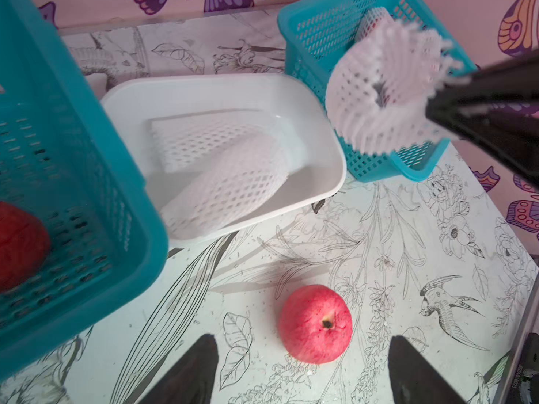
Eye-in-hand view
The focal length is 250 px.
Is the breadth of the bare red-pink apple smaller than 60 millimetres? no
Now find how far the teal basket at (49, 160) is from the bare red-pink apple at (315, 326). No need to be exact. around 299 millimetres
